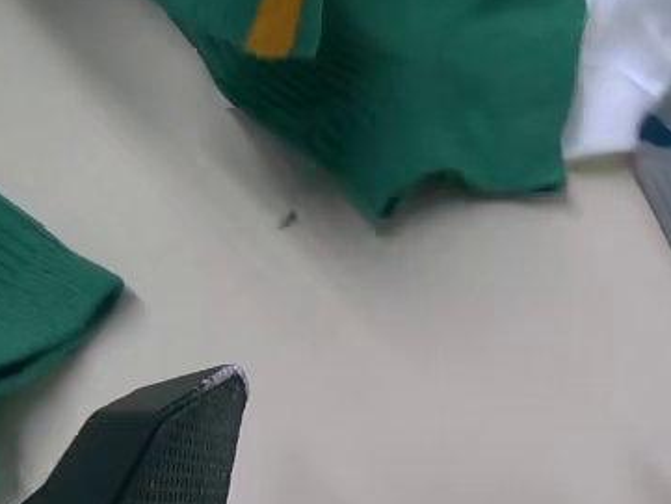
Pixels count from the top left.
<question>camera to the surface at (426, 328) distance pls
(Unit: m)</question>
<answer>0.174 m</answer>
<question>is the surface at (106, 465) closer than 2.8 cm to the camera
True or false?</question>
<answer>false</answer>
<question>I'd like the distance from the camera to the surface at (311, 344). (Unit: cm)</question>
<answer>17.2 cm</answer>
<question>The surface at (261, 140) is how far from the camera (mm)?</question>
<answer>206 mm</answer>
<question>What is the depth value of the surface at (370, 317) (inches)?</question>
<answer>6.9 in</answer>
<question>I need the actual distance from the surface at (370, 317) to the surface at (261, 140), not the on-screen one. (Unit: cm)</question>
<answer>6.2 cm</answer>
